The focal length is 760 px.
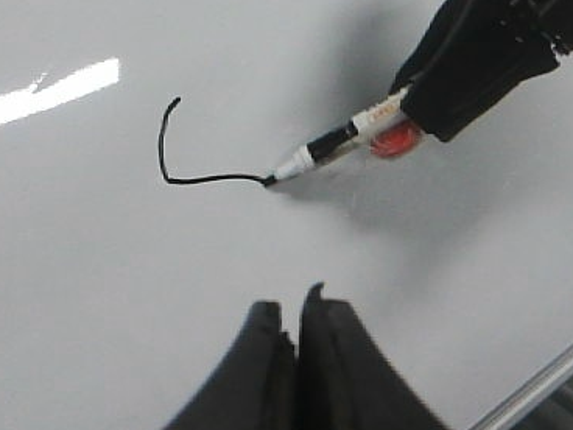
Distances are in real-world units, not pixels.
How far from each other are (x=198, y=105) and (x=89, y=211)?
0.077 meters

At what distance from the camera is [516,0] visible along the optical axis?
34.0 centimetres

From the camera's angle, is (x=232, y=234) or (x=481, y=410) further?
(x=481, y=410)

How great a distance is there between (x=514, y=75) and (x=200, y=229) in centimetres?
17.2

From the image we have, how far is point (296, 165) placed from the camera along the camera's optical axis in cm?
39.8

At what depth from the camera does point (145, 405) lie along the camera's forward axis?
379 millimetres

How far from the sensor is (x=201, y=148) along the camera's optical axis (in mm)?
391

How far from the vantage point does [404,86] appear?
387mm

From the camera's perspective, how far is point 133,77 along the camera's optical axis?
37.3 cm

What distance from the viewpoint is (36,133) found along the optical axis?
1.154ft

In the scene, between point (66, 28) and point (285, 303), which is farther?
point (285, 303)

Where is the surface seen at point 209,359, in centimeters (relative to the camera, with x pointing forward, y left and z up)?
(39.5, 3.9, -7.3)

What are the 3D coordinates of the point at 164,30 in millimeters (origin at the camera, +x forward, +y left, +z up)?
(381, 61, 92)

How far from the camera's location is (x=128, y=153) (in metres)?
0.373

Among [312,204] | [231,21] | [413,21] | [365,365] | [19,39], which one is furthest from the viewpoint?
[413,21]

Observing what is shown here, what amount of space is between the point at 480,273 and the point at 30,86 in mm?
292

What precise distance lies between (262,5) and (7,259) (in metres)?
0.183

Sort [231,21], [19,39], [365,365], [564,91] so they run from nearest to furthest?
[365,365], [19,39], [231,21], [564,91]

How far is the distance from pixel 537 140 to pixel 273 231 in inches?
8.21

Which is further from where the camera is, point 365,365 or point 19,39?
point 19,39

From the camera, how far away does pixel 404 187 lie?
0.455 meters

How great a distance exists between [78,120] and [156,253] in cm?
7.4

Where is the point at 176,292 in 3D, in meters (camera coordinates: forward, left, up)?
(0.386, 0.055, -0.038)
